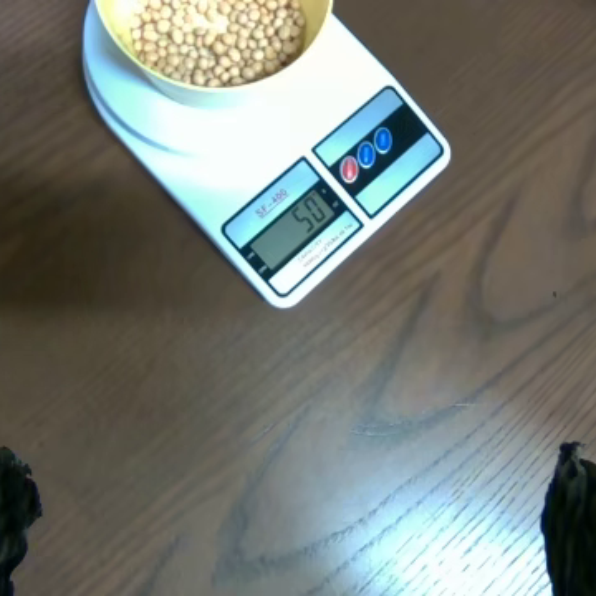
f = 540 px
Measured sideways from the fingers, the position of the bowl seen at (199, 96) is 4.8 centimeters left.
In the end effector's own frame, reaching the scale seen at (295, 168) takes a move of 0.1 centimeters right, 0.1 centimeters up and 25.3 centimeters forward.
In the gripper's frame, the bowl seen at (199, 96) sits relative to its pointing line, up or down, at 4.4 centimeters up.
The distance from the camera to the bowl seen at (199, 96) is 27.3 centimeters.
